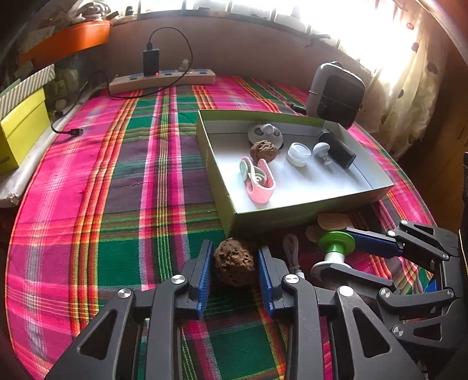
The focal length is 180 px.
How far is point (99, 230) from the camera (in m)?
0.117
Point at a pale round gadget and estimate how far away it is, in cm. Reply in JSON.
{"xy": [265, 133], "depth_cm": 20.5}
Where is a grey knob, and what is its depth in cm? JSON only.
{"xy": [321, 152], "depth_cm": 21.6}
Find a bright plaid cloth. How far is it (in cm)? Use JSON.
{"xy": [123, 181], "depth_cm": 15.1}
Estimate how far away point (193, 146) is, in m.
0.198
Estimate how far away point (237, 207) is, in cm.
15.2
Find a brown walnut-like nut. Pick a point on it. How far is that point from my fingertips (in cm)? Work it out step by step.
Where the fingertips would meet: pixel (233, 245), depth ≈ 13.1 cm
Brown walnut-like nut: pixel (263, 150), depth ≈ 17.5 cm
Ahead = object depth - fingertip depth = 17.5 - 13.1 = 4.4 cm
Right of the fingertips ≈ 3.0 cm
Down from the fingertips ≈ -8.4 cm
Distance = √(ahead² + right² + down²) = √(4.4² + 3.0² + (-8.4)²) = 9.9 cm
